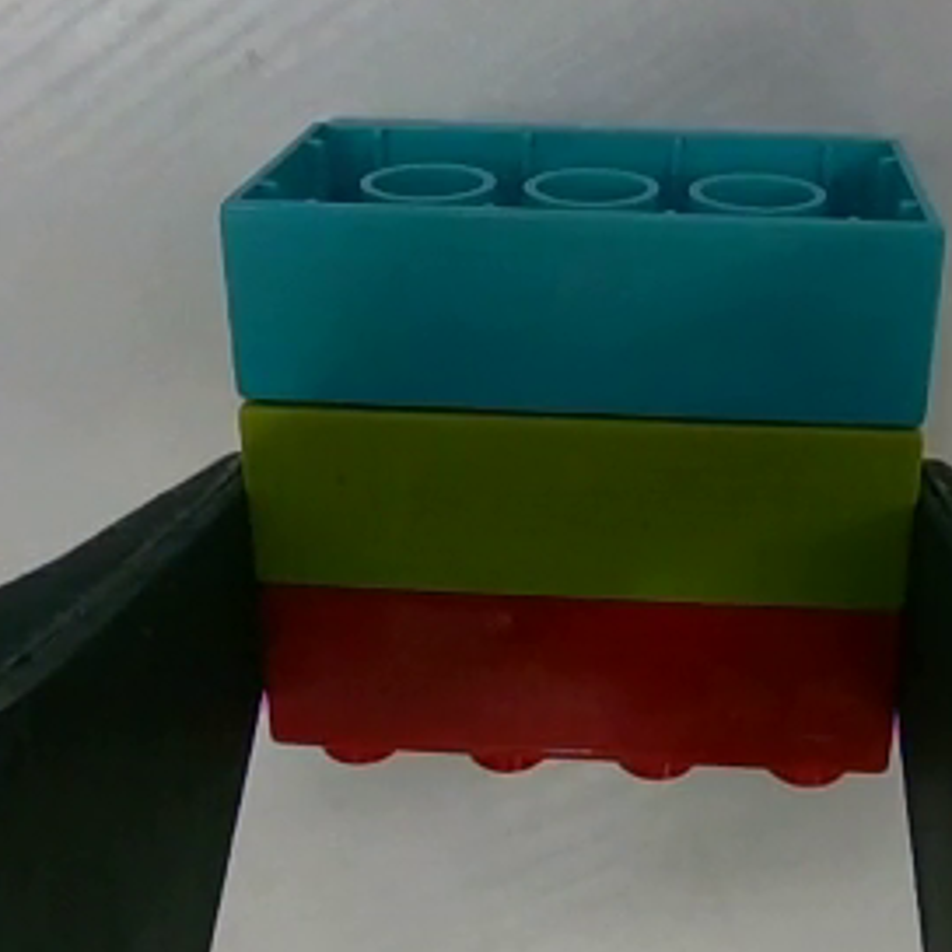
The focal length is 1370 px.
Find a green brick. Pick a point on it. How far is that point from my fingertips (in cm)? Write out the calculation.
Where the fingertips would meet: at (568, 493), depth ≈ 14.9 cm
Green brick: at (372, 498), depth ≈ 12.8 cm
Forward = object depth − fingertip depth = 12.8 − 14.9 = -2.1 cm
Right of the fingertips ≈ -1.8 cm
Down from the fingertips ≈ -0.2 cm
Straight-line distance = √(forward² + right² + down²) = √((-2.1)² + (-1.8)² + (-0.2)²) = 2.8 cm
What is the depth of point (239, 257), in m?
0.119
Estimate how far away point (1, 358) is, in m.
0.161
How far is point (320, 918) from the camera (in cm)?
18.7
